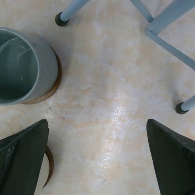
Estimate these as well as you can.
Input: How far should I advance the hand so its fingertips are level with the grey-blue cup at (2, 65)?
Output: About 135 millimeters.
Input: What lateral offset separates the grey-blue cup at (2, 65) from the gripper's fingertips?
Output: 151 millimeters to the left.
